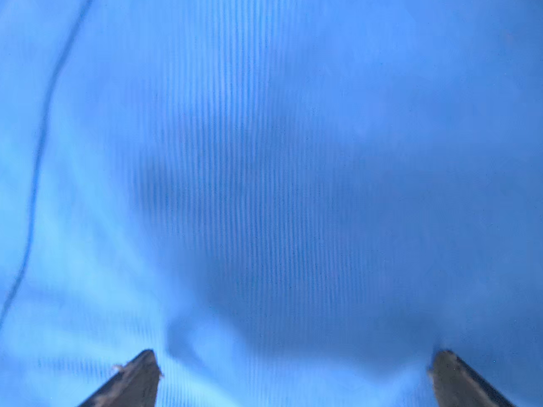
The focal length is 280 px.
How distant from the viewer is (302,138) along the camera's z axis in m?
0.090

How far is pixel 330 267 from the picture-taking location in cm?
10.1

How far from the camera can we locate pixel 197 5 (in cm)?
8.1

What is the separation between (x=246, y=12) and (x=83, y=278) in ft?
0.331

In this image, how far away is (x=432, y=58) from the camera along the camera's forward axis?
78 mm

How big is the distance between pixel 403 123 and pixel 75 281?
0.410ft

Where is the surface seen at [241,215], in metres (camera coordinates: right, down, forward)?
(-0.010, 0.004, 0.101)

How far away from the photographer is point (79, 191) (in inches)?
3.92

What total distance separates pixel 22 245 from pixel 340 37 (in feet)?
0.405

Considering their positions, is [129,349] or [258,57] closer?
[258,57]

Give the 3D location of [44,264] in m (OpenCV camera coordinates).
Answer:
(-0.080, 0.020, 0.107)

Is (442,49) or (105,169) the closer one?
(442,49)

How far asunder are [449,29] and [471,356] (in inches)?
4.19

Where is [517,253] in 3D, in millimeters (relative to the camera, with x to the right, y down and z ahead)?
(85, 16, 90)

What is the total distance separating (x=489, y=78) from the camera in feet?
0.254

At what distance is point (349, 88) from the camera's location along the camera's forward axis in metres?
0.083

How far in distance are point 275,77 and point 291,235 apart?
49 mm

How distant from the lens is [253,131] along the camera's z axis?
0.299ft

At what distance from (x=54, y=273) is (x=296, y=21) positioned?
0.376 feet

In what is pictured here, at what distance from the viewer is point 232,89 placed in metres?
0.087
